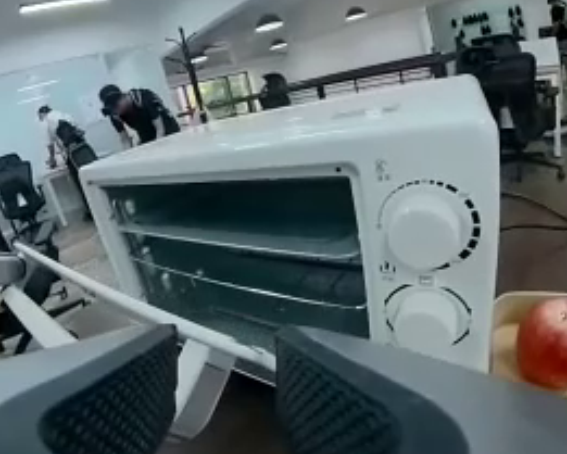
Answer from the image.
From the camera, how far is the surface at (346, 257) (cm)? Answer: 22 cm
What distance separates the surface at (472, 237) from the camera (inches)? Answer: 6 in
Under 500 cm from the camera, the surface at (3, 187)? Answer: Yes
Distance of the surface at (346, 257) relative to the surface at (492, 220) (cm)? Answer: 9 cm
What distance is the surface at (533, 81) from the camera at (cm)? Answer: 173 cm
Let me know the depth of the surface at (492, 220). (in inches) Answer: 6 in
